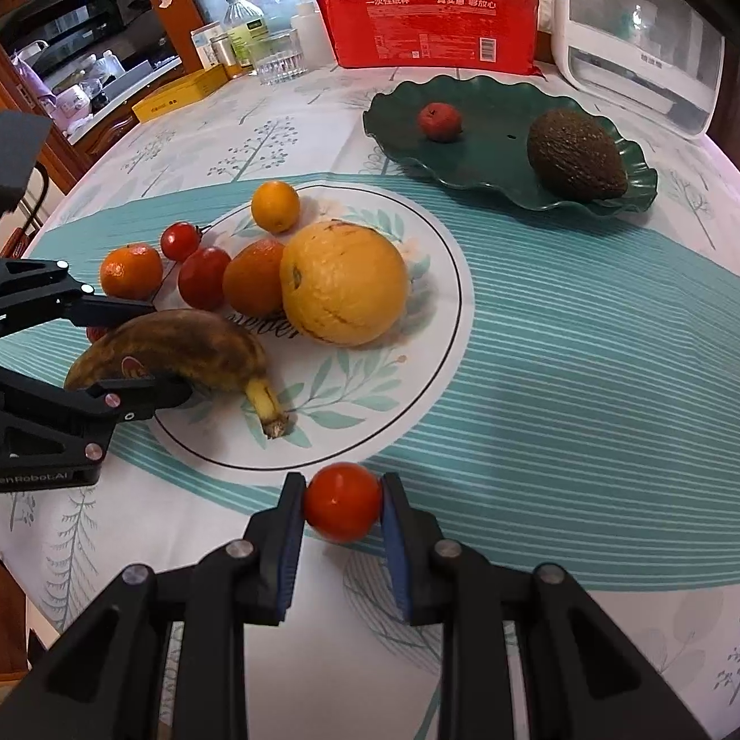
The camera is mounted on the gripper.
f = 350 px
**Question:** If the dark green scalloped plate at x=487, y=157 were nudged toward the picture's centre line, which way would it travel, right or left?
**Answer:** Left.

**Question:** If the small red tomato at x=341, y=504 and the yellow fruit at x=345, y=283 were each packed in a box cut exactly to size, which box would the yellow fruit at x=345, y=283 go into, the bigger box or the smaller box?
**Answer:** The bigger box.

**Question:** If both were the same real size, which would look smaller in the photo: the small red tomato at x=341, y=504 or the small red fruit at x=440, y=119?
**Answer:** The small red fruit.

**Question:** For a time-of-flight sensor at the lens, would the small red fruit at x=440, y=119 or the yellow fruit at x=345, y=283 return its echo later? Answer the small red fruit at x=440, y=119 or the yellow fruit at x=345, y=283.
**Answer:** The small red fruit.

**Question:** If y increases upward from the bottom of the image, is the y of the yellow fruit at x=345, y=283 minus the y of the small red tomato at x=341, y=504 positive or negative?
**Answer:** Positive.

**Question:** Would a computed width ratio of the yellow fruit at x=345, y=283 over the small red tomato at x=341, y=504 below one be a mistake?
**Answer:** Yes.

